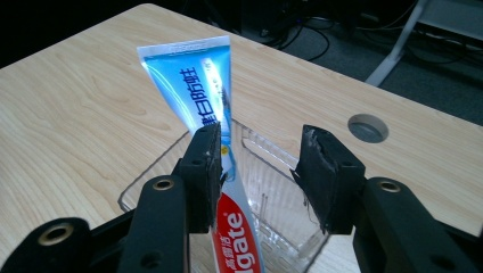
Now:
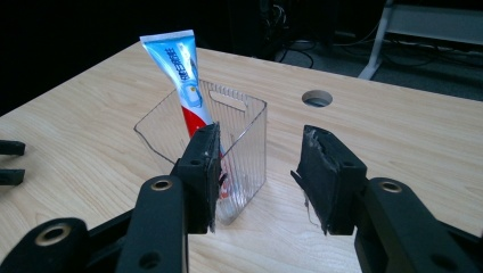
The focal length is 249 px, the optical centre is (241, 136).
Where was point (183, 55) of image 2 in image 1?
[211, 82]
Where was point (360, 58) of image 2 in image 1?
[380, 47]
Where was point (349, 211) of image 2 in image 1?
on the gripper
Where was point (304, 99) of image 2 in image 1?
[349, 124]
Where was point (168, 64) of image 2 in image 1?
[183, 100]
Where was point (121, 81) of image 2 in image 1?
[111, 61]
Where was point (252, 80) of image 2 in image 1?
[281, 85]
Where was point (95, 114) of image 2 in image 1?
[73, 108]
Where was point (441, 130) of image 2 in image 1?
out of view
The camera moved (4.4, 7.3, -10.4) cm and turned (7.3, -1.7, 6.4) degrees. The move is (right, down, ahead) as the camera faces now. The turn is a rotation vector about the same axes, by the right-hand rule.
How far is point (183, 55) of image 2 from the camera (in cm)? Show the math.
Same point in image 1: (211, 82)
Lens distortion: small
Corrected for the turn = (211, 82) rotated by (-7.3, 1.7, -6.4) degrees = (215, 118)
Parallax in y = 118 - 55 = 63 px
Pixels from centre = 118 - 136 = -18 px
Depth = (focal length * move down - pixels from centre * move ahead) / parallax = (249 * 7.3 - (-18) * (-10.4)) / 63 = (1817.7 - 187.2) / 63 = 1630.5 / 63 = 25.9 cm
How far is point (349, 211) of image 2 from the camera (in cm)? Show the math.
Same point in image 1: it moves with the camera, so can't triangulate
Depth ~ 7.6 cm
